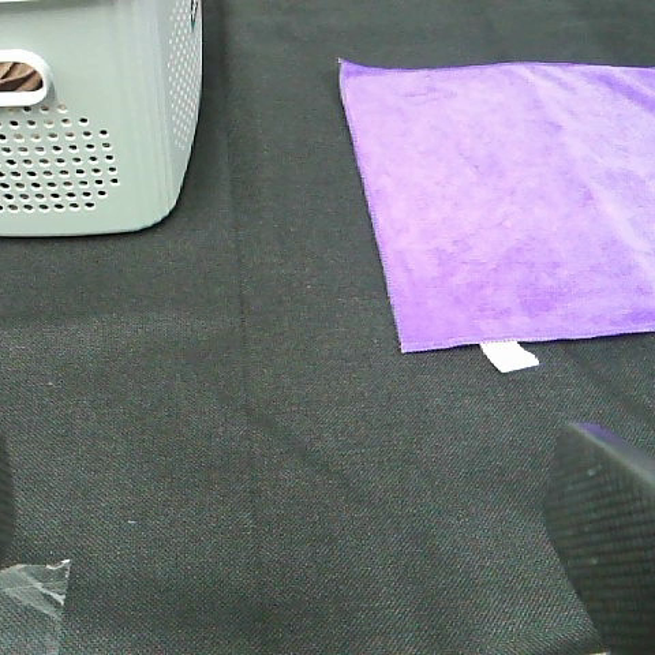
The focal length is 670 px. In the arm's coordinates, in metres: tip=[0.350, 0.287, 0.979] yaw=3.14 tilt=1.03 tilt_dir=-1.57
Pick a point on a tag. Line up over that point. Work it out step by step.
Tag: pixel (509, 358)
Going straight down, the gripper lands: below the image
Error right in the image ≈ 0.151 m
Error up in the image ≈ 0.185 m
Image right, in the arm's axes = (cos(yaw), sin(yaw)) = (cos(3.14), sin(3.14)) = (-1.000, 0.002)
Image up, in the arm's axes = (-sin(yaw), cos(yaw)) = (-0.002, -1.000)
Move = error right × image right + error up × image up = 0.151 × (-1.000, 0.002) + 0.185 × (-0.002, -1.000) = (-0.151, -0.185) m
New position = tip + move = (0.350, 0.287) + (-0.151, -0.185) = (0.199, 0.102) m
Length of the move = √((-0.151)² + (-0.185)²) = 0.239 m
Lined up before the move (within 0.02 m)? 0.239 ≥ 0.02, so no
